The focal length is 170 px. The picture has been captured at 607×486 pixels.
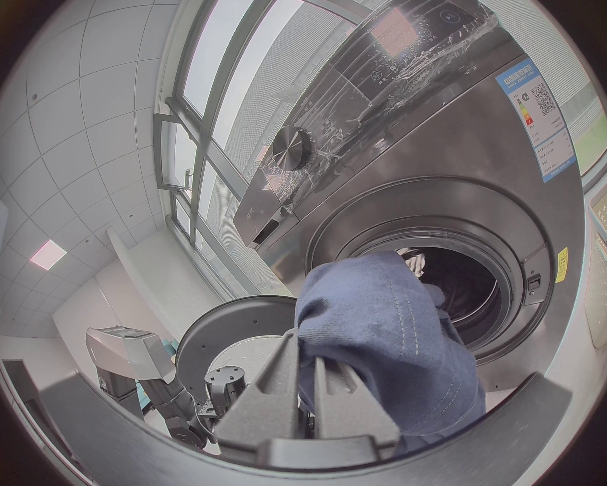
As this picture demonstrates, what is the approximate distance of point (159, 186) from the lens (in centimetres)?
213.8

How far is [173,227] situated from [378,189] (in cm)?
438.1

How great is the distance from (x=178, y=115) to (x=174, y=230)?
9.160ft

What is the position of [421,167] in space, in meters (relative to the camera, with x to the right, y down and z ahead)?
(0.120, -0.077, 0.139)

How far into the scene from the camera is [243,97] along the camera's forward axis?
984 mm

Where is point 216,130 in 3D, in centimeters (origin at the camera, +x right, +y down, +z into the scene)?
(-84.4, -109.5, 131.4)

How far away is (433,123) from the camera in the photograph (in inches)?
4.28

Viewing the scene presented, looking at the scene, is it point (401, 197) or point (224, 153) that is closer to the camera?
point (401, 197)

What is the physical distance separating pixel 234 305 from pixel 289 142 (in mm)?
319

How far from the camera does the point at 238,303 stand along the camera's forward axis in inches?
12.99

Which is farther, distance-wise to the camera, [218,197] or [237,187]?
[218,197]

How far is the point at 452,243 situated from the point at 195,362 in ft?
1.65

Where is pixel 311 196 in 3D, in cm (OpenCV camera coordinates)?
(1.1, -6.7, 23.4)

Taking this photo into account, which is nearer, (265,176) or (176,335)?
(265,176)

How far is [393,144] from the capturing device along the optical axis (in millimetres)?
142

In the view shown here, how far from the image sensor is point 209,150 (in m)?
1.34

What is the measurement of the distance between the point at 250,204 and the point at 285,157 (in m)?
0.15

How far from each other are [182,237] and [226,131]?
3.07 metres

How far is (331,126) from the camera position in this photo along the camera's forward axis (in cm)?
16.2

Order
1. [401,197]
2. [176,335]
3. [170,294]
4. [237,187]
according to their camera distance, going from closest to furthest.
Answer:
[401,197], [237,187], [176,335], [170,294]

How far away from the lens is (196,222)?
2480 millimetres

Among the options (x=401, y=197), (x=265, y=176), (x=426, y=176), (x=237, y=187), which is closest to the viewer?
(x=426, y=176)

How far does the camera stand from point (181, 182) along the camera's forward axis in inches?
90.57
